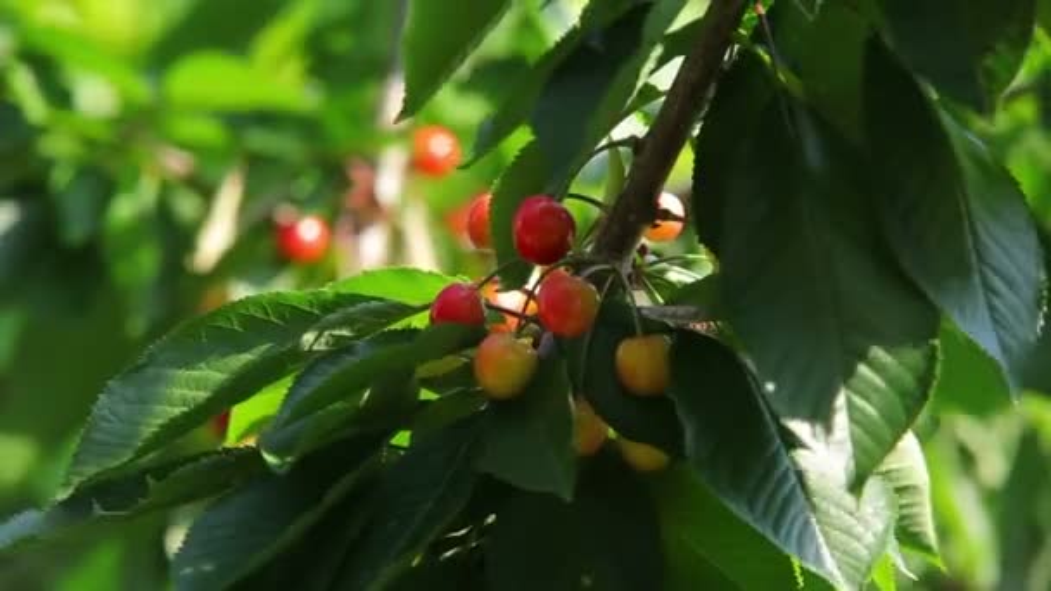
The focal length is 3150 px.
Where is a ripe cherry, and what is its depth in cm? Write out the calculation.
Position in the image: (543, 230)
Edges: (538, 196), (547, 263)
Apparent size = sqrt((547 - 538)^2 + (263 - 196)^2) = 68 px
Actual size ≈ 2.1 cm
Depth = focal length * actual size / apparent size = 3150 * 2.1 / 68 = 97.3 cm
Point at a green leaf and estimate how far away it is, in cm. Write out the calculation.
Position in the image: (816, 285)
Edges: (751, 75), (879, 462)
Apparent size = sqrt((879 - 751)^2 + (462 - 75)^2) = 408 px
Actual size ≈ 11.1 cm
Depth = focal length * actual size / apparent size = 3150 * 11.1 / 408 = 85.7 cm
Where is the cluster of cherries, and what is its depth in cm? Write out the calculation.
Position in the image: (555, 318)
Edges: (472, 201), (659, 467)
Apparent size = sqrt((659 - 472)^2 + (467 - 201)^2) = 325 px
Actual size ≈ 9.4 cm
Depth = focal length * actual size / apparent size = 3150 * 9.4 / 325 = 91.1 cm
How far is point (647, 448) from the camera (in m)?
0.91
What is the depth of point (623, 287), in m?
0.94
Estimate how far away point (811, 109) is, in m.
0.90
